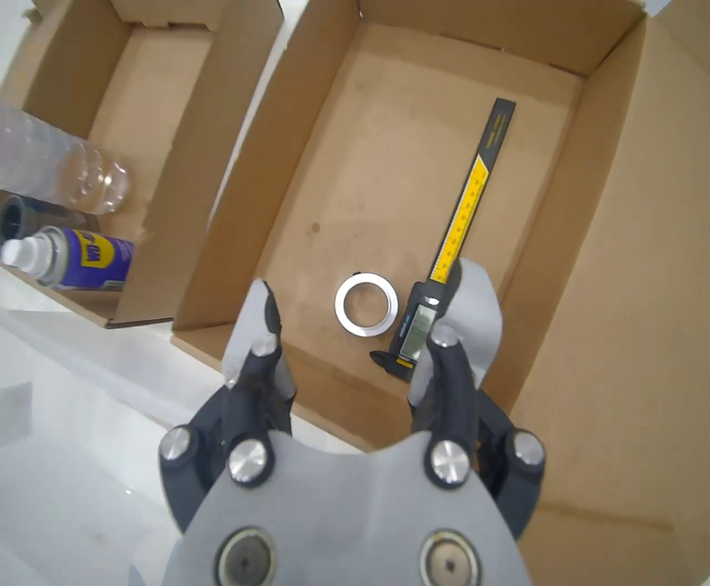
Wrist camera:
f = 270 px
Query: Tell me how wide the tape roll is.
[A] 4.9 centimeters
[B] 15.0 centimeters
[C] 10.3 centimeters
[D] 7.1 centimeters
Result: A
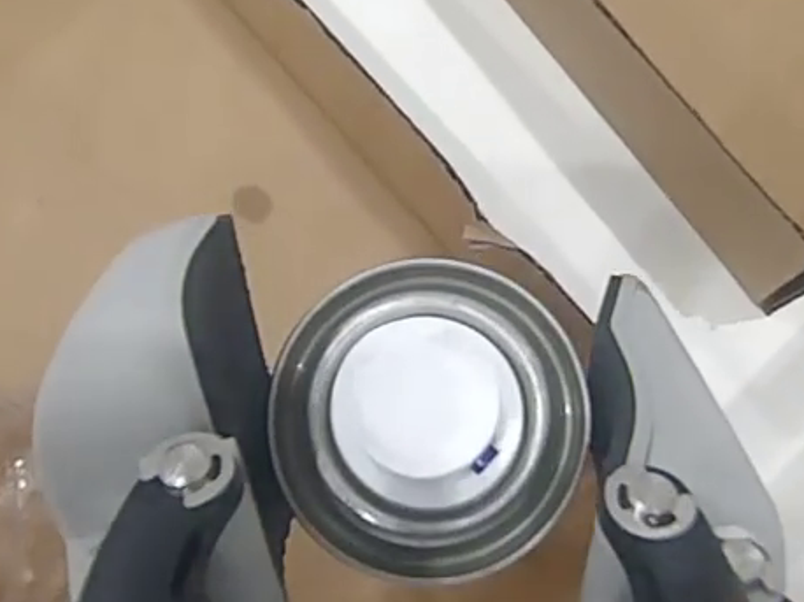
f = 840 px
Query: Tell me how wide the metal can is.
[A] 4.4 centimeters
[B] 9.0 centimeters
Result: A
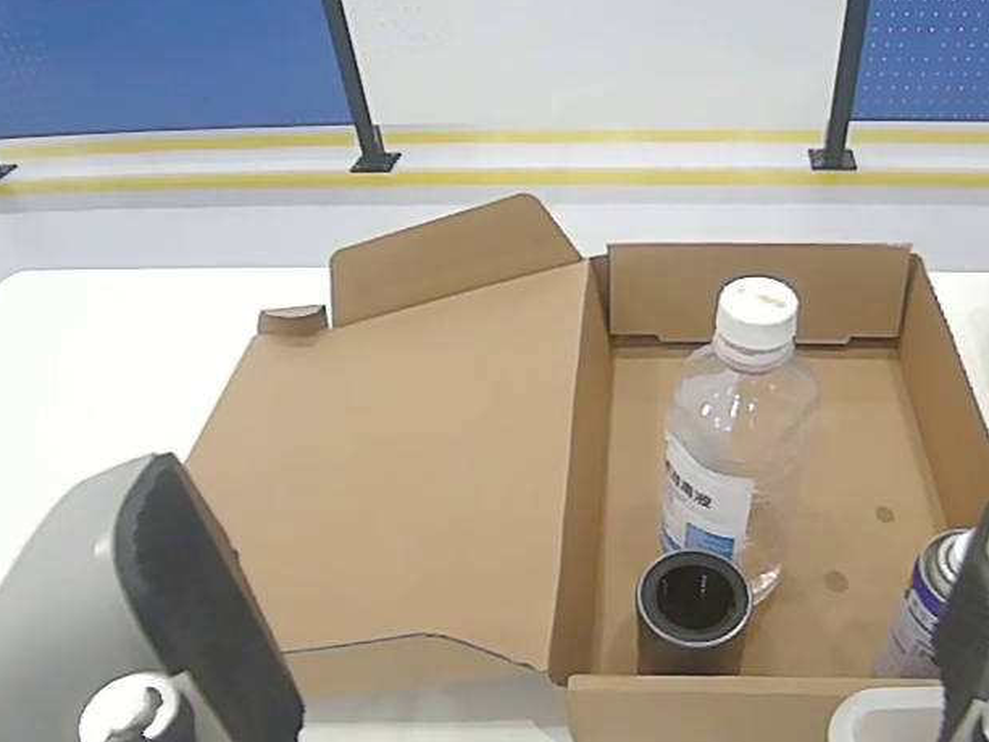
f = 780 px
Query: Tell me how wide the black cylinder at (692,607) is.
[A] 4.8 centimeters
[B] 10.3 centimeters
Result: A
